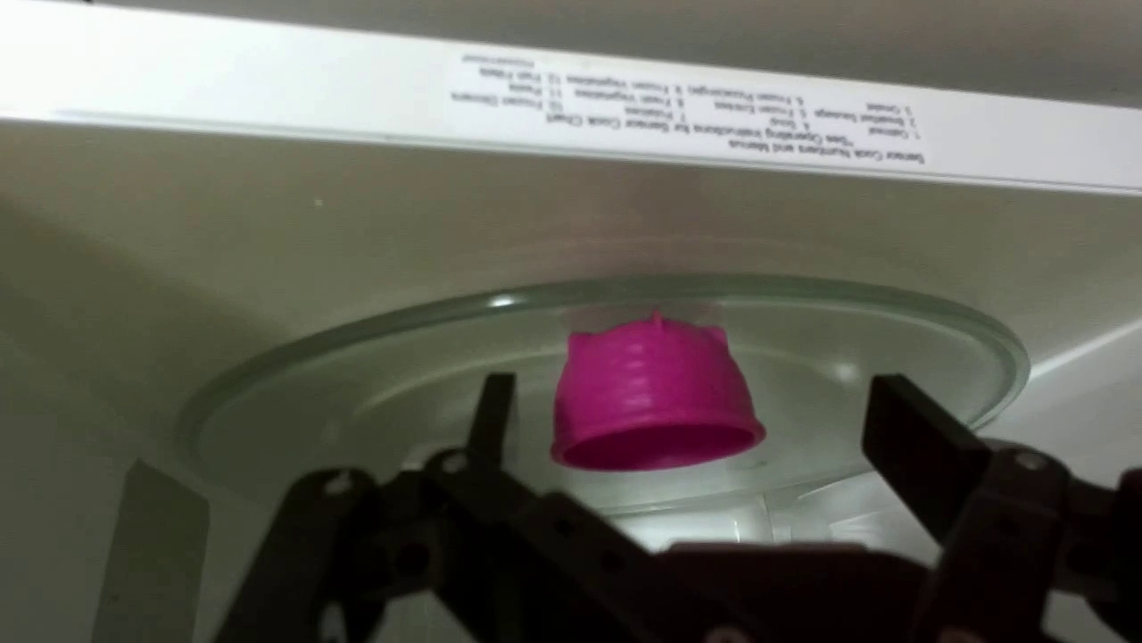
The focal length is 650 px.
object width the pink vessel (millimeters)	53
